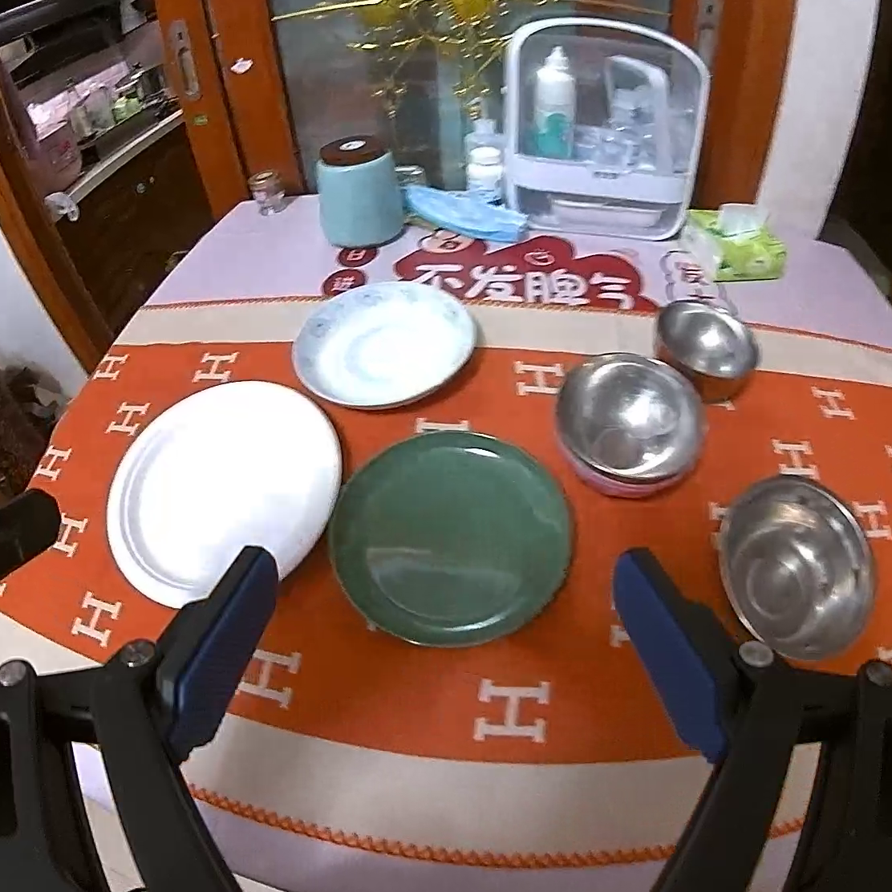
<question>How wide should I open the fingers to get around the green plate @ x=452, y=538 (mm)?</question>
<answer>About 178 mm, judging by the image.</answer>
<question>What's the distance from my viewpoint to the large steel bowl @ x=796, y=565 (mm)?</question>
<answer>Estimated at 315 mm.</answer>
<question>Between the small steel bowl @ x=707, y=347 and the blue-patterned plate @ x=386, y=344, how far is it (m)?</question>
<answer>approx 0.33 m</answer>
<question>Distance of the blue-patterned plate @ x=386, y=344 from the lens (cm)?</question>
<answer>The depth is 50 cm.</answer>
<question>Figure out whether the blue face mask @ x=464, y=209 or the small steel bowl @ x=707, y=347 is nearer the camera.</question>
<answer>The small steel bowl is closest.</answer>
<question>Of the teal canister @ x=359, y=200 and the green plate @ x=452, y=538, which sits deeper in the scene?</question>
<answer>The teal canister is further away.</answer>
